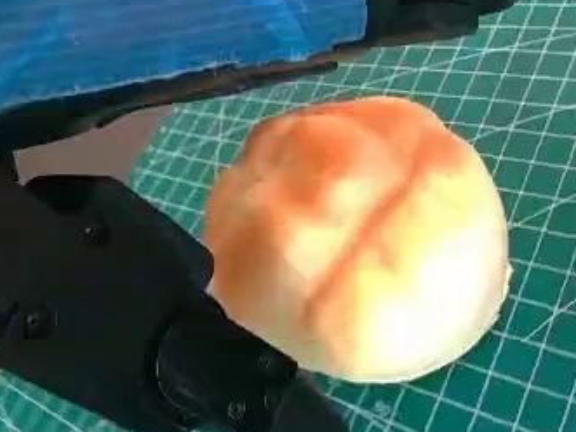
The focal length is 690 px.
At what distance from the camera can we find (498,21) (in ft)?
0.709

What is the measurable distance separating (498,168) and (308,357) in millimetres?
78

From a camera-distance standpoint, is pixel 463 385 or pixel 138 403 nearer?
pixel 138 403

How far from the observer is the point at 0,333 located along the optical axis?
0.265ft

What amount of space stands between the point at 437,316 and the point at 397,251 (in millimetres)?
16

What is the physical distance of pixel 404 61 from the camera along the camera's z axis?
0.229 m

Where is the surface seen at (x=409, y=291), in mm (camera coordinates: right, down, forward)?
(26, 16, 142)

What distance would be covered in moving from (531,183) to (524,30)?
0.192 feet

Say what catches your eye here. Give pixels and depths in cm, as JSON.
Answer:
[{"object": "round bun", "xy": [362, 234], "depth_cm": 14.7}]

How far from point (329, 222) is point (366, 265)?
1.3cm

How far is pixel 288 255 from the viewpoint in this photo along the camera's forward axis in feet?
0.494

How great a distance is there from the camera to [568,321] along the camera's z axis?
0.513 ft

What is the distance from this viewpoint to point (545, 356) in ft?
0.509

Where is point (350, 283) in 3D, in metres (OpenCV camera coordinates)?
(0.013, 0.014, 0.145)

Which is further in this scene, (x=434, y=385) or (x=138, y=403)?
(x=434, y=385)

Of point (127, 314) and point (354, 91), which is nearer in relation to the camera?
point (127, 314)

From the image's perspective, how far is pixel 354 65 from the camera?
241 mm

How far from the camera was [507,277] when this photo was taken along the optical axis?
6.40 inches
